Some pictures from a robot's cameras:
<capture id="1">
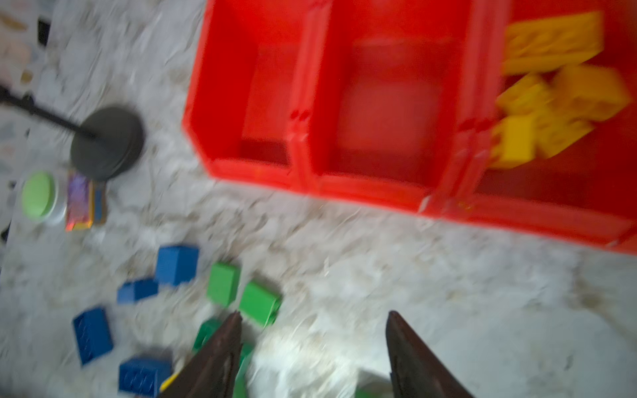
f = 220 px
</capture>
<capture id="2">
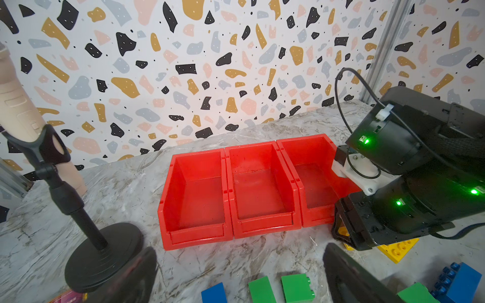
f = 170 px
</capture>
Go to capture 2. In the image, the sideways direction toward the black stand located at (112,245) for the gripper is left.
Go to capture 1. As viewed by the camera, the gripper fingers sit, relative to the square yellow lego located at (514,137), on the left.
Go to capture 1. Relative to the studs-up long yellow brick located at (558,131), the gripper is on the left.
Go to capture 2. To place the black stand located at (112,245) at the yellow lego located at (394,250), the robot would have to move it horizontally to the right in the image.
